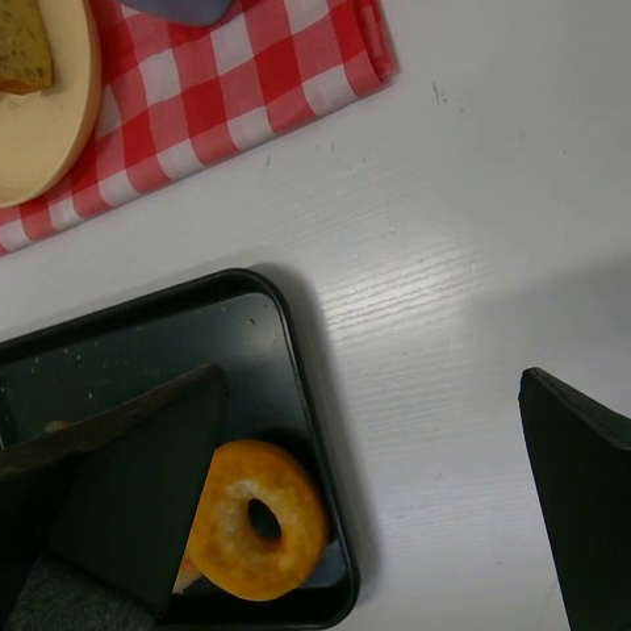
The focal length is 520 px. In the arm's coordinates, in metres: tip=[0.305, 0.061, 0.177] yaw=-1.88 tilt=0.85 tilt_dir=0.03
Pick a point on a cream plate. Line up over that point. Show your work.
Cream plate: pixel (20, 143)
Where the gripper would land: (481, 324)
Error right in the picture ≈ -0.350 m
Error up in the picture ≈ 0.129 m
Picture right, in the arm's axes = (cos(yaw), sin(yaw)) = (cos(-1.88), sin(-1.88)) = (-0.304, -0.953)
Picture up, in the arm's axes = (-sin(yaw), cos(yaw)) = (0.953, -0.304)
Move = error right * picture right + error up * picture up = -0.350 * (-0.304, -0.953) + 0.129 * (0.953, -0.304) = (0.229, 0.294) m
Goal = tip + move = (0.305, 0.061) + (0.229, 0.294) = (0.534, 0.355) m
Length of the move = sqrt(0.229^2 + 0.294^2) = 0.373 m
Already lined up (within 0.02 m)? 0.373 >= 0.02, so no
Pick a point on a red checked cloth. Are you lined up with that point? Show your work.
Red checked cloth: pixel (196, 97)
Where the gripper would land: (481, 324)
Error right in the picture ≈ -0.183 m
Error up in the picture ≈ 0.143 m
Picture right, in the arm's axes = (cos(yaw), sin(yaw)) = (cos(-1.88), sin(-1.88)) = (-0.304, -0.953)
Picture up, in the arm's axes = (-sin(yaw), cos(yaw)) = (0.953, -0.304)
Move = error right * picture right + error up * picture up = -0.183 * (-0.304, -0.953) + 0.143 * (0.953, -0.304) = (0.192, 0.131) m
Goal = tip + move = (0.305, 0.061) + (0.192, 0.131) = (0.497, 0.192) m
Length of the move = sqrt(0.192^2 + 0.131^2) = 0.232 m
Lined up (within 0.02 m)? 0.232 >= 0.02, so no
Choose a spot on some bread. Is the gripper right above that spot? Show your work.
Bread: pixel (3, 40)
Where the gripper would land: (481, 324)
Error right in the picture ≈ -0.318 m
Error up in the picture ≈ 0.188 m
Picture right, in the arm's axes = (cos(yaw), sin(yaw)) = (cos(-1.88), sin(-1.88)) = (-0.304, -0.953)
Picture up, in the arm's axes = (-sin(yaw), cos(yaw)) = (0.953, -0.304)
Move = error right * picture right + error up * picture up = -0.318 * (-0.304, -0.953) + 0.188 * (0.953, -0.304) = (0.276, 0.246) m
Goal = tip + move = (0.305, 0.061) + (0.276, 0.246) = (0.581, 0.307) m
Length of the move = sqrt(0.276^2 + 0.246^2) = 0.370 m
Lined up (within 0.02 m)? 0.370 >= 0.02, so no
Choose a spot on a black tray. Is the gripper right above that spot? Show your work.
Black tray: pixel (82, 367)
Where the gripper would land: (481, 324)
Error right in the picture ≈ -0.313 m
Error up in the picture ≈ -0.044 m
Picture right, in the arm's axes = (cos(yaw), sin(yaw)) = (cos(-1.88), sin(-1.88)) = (-0.304, -0.953)
Picture up, in the arm's axes = (-sin(yaw), cos(yaw)) = (0.953, -0.304)
Move = error right * picture right + error up * picture up = -0.313 * (-0.304, -0.953) + (-0.044) * (0.953, -0.304) = (0.053, 0.312) m
Goal = tip + move = (0.305, 0.061) + (0.053, 0.312) = (0.358, 0.373) m
Length of the move = sqrt(0.053^2 + 0.312^2) = 0.316 m
Lined up (within 0.02 m)? 0.316 >= 0.02, so no
